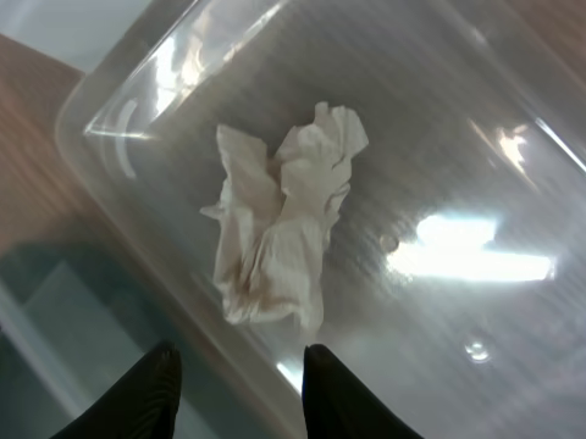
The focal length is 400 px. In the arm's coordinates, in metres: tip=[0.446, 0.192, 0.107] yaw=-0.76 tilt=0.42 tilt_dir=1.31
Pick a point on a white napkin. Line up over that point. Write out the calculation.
White napkin: pixel (270, 288)
Going straight down, the gripper lands at: (266, 308)
Gap right in the image ≈ 0.000 m
Gap up in the image ≈ 0.007 m
Image right, in the arm's axes = (cos(yaw), sin(yaw)) = (cos(-0.76), sin(-0.76)) = (0.725, -0.689)
Image up, in the arm's axes = (-sin(yaw), cos(yaw)) = (0.689, 0.725)
Move = gap right × image right + gap up × image up = 0.000 × (0.725, -0.689) + 0.007 × (0.689, 0.725) = (0.005, 0.005) m
New position = tip + move = (0.446, 0.192) + (0.005, 0.005) = (0.451, 0.197) m
Length of the move = √(0.005² + 0.005²) = 0.007 m
Lined up already (within 0.02 m)? 0.007 < 0.02, so yes
